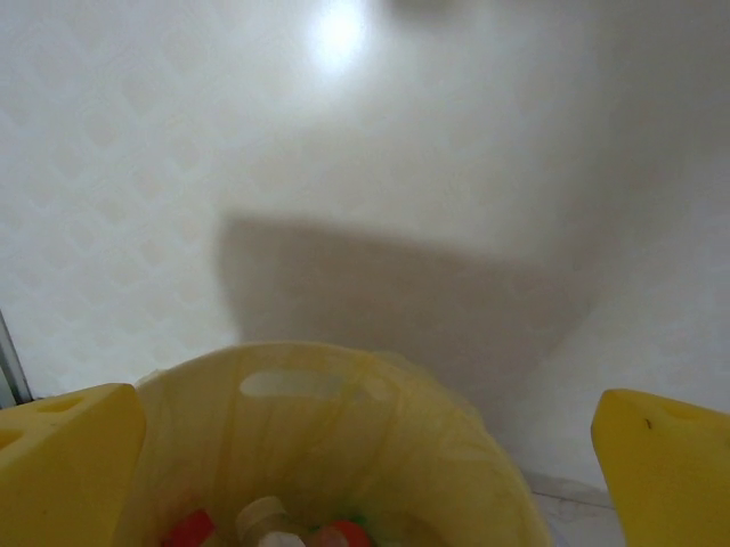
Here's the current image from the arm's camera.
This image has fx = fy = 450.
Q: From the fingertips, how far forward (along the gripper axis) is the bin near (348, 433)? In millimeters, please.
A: 169mm
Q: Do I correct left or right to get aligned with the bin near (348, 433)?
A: left
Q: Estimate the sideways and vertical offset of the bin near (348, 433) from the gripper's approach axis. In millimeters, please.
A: left by 16mm / down by 206mm
